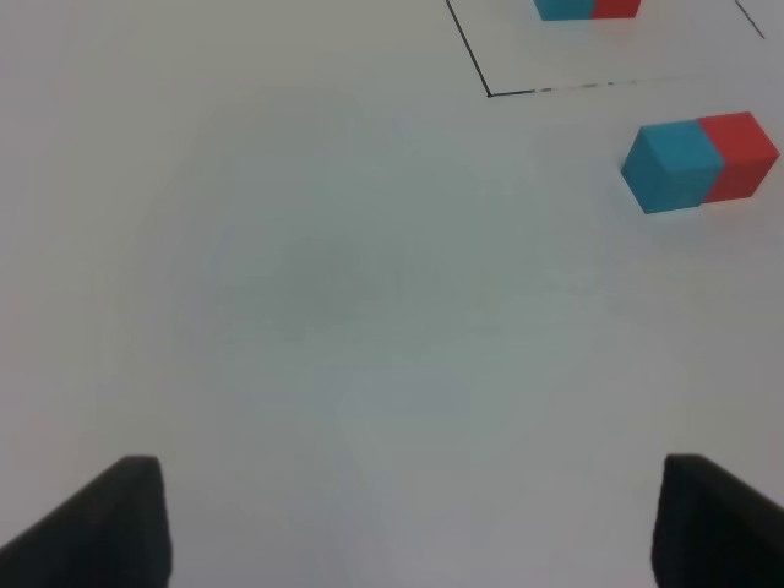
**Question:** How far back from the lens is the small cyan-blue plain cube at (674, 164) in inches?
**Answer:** ~17.5 in.

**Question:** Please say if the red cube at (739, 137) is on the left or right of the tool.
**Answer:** Right.

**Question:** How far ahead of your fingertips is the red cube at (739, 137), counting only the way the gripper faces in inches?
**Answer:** ~14.2 in.

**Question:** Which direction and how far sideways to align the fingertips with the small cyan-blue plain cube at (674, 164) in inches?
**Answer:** 6.4 in right.

